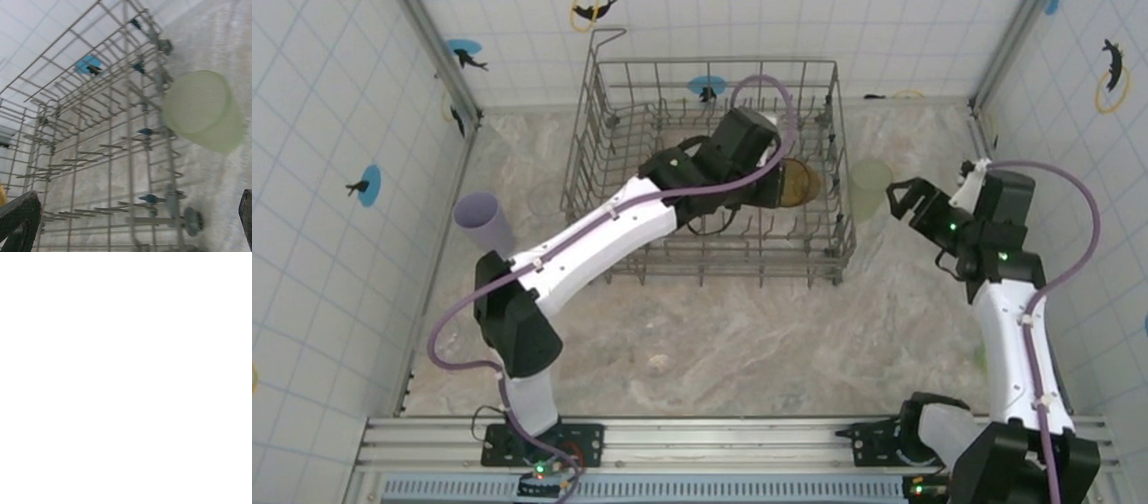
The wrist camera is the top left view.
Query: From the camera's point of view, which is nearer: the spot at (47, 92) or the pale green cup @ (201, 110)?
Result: The pale green cup @ (201, 110).
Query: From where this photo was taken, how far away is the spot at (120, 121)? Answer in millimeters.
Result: 468 millimeters.
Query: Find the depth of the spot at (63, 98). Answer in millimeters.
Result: 698 millimeters.
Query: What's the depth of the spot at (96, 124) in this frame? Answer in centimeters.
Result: 52.4 centimeters.
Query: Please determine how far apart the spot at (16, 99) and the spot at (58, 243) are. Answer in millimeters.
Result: 519 millimeters.
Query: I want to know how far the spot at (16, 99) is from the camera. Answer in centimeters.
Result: 75.2 centimeters.
